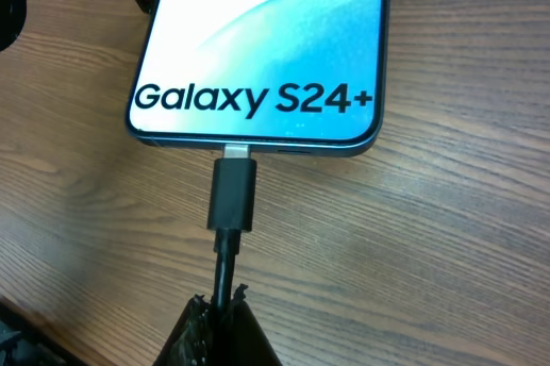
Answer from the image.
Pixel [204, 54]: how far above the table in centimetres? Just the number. 22.5
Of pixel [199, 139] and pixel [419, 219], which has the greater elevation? pixel [199, 139]
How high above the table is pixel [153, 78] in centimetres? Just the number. 22.9
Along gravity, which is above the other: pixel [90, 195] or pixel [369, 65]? pixel [369, 65]
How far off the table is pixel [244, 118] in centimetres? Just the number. 22.8
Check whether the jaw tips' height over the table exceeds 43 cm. no
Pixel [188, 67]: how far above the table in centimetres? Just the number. 22.7
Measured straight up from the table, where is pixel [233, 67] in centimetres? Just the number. 22.5
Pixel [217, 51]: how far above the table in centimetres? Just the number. 22.5
